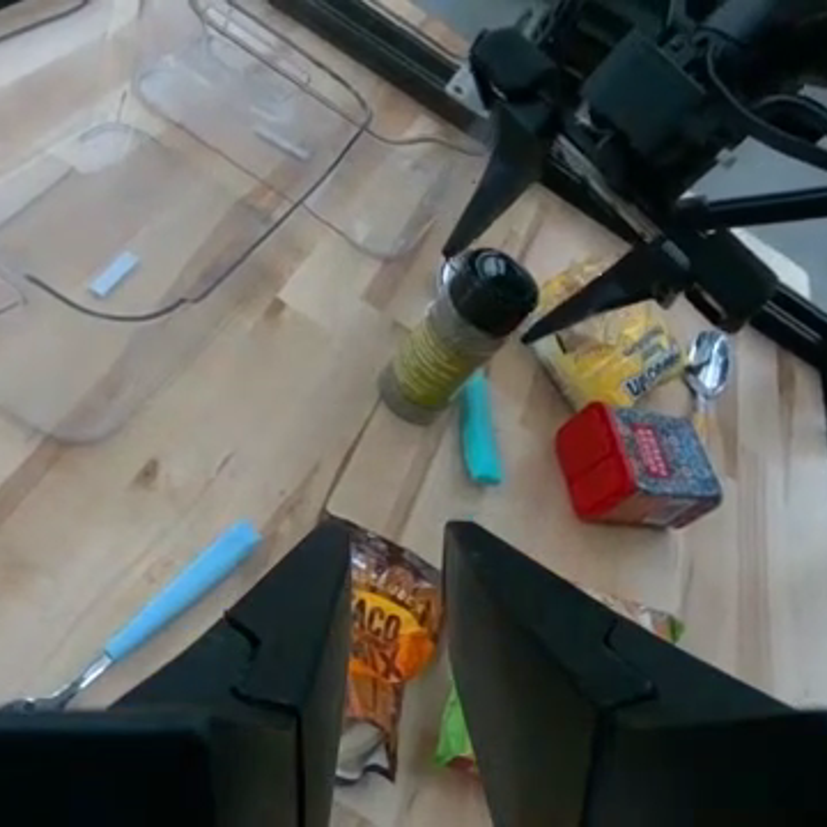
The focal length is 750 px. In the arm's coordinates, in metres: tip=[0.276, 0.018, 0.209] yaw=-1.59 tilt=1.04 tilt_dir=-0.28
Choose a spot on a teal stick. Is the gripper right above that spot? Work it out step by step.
Teal stick: at (476, 430)
Where the gripper would land: (125, 802)
Gap right in the picture ≈ 0.174 m
Gap up in the picture ≈ 0.213 m
Picture right, in the arm's axes = (cos(yaw), sin(yaw)) = (cos(-1.59), sin(-1.59)) = (-0.019, -1.000)
Picture up, in the arm's axes = (-sin(yaw), cos(yaw)) = (1.000, -0.019)
Move = gap right × picture right + gap up × picture up = 0.174 × (-0.019, -1.000) + 0.213 × (1.000, -0.019) = (0.210, -0.178) m
New position = tip + move = (0.276, 0.018) + (0.210, -0.178) = (0.486, -0.160) m
Distance to move = √(0.210² + (-0.178)²) = 0.275 m
Lined up (within 0.02 m)? 0.275 ≥ 0.02, so no
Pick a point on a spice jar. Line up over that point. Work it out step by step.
Spice jar: at (446, 334)
Where the gripper would land: (125, 802)
Gap right in the picture ≈ 0.120 m
Gap up in the picture ≈ 0.221 m
Picture right, in the arm's axes = (cos(yaw), sin(yaw)) = (cos(-1.59), sin(-1.59)) = (-0.019, -1.000)
Picture up, in the arm's axes = (-sin(yaw), cos(yaw)) = (1.000, -0.019)
Move = gap right × picture right + gap up × picture up = 0.120 × (-0.019, -1.000) + 0.221 × (1.000, -0.019) = (0.219, -0.124) m
New position = tip + move = (0.276, 0.018) + (0.219, -0.124) = (0.495, -0.106) m
Distance to move = √(0.219² + (-0.124)²) = 0.252 m
Lined up to begin with (within 0.02 m)? 0.252 ≥ 0.02, so no
